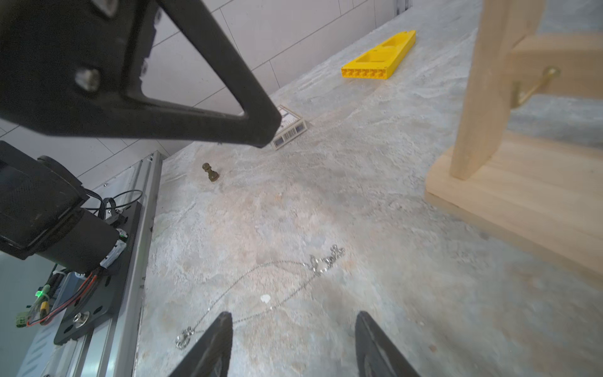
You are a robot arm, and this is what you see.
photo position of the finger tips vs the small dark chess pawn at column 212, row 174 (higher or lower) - Lower
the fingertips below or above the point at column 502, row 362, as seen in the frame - Above
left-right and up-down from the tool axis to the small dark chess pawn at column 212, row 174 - Left by 132 mm / down by 32 mm
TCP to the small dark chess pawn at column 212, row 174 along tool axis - 260 mm
